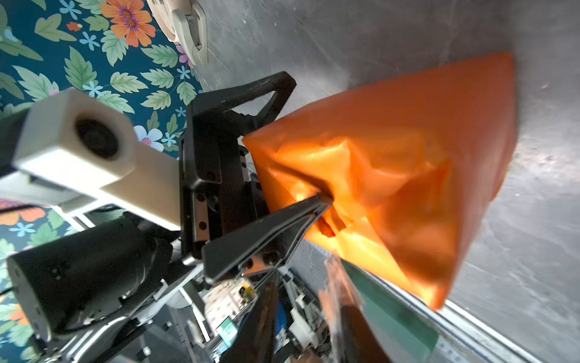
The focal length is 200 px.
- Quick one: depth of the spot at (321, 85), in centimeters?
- It's about 24.8 cm away.
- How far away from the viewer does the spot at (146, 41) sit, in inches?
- Looks like 20.7 in.
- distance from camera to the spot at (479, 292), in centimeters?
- Estimated at 22.2 cm.
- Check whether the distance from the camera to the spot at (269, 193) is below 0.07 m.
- No
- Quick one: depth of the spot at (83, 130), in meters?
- It's 0.084 m away.
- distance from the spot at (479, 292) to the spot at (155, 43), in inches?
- About 31.5 in, straight-line.
